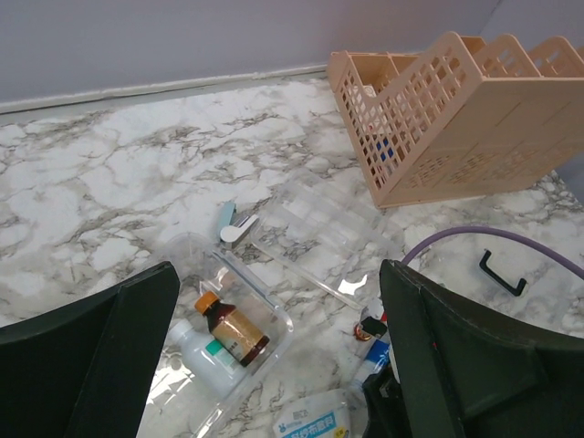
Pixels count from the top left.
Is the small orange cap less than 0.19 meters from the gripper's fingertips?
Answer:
no
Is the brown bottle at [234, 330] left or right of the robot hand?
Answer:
left
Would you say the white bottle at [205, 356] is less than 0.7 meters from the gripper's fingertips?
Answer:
yes
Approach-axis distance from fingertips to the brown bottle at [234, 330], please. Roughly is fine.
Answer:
0.09 meters
